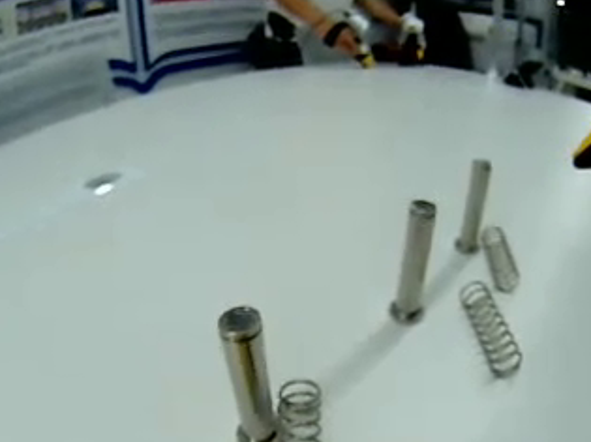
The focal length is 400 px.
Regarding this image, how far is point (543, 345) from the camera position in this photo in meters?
0.161

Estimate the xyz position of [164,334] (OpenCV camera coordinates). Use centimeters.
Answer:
(-6.3, 5.3, 17.8)

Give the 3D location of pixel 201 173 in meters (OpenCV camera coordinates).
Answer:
(-0.089, -0.047, 0.372)

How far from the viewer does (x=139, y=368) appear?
0.158 meters

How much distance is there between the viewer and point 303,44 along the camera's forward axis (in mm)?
1398

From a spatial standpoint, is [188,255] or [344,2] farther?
[344,2]

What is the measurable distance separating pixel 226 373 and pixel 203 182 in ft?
0.736

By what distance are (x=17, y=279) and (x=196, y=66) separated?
2331 mm

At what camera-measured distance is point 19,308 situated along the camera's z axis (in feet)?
0.651

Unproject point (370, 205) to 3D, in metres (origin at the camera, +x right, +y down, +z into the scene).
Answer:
(0.056, -0.013, 0.296)

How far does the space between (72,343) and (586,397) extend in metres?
0.249

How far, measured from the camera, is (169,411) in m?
0.138

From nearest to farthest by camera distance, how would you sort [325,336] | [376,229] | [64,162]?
[325,336]
[376,229]
[64,162]

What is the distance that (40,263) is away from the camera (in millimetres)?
243

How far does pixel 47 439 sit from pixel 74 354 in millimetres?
50

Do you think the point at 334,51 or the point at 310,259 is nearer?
the point at 310,259

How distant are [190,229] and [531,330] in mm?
223

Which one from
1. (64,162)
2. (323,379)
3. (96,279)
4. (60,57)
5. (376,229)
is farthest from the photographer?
(60,57)

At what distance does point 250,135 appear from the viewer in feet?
1.582

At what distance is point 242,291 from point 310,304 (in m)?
0.037

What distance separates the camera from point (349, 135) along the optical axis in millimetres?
472

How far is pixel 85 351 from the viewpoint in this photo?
0.548 ft

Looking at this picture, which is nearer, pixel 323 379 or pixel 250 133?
pixel 323 379
